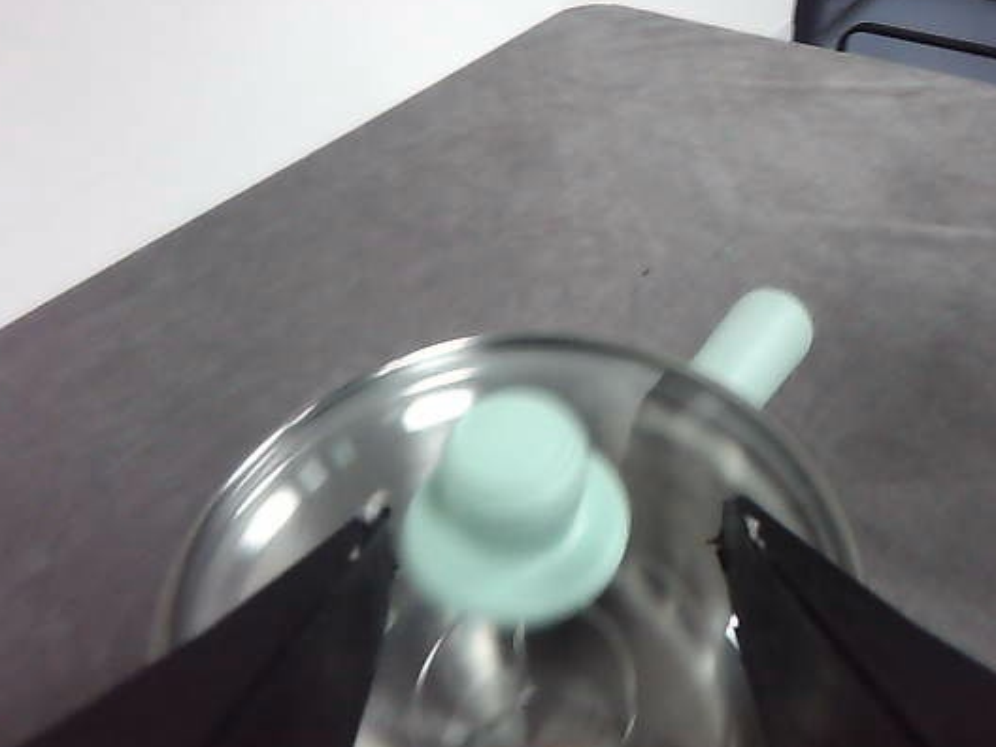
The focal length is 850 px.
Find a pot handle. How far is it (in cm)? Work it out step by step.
Pixel: (759, 342)
Edges: (724, 316), (792, 370)
Apparent size = √((792 − 724)² + (370 − 316)²) = 87 px
True size ≈ 3.0 cm
Depth = focal length × true size / apparent size = 850 × 3.0 / 87 = 29.3 cm
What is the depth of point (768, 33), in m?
1.324
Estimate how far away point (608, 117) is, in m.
0.681
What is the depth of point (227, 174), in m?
0.594
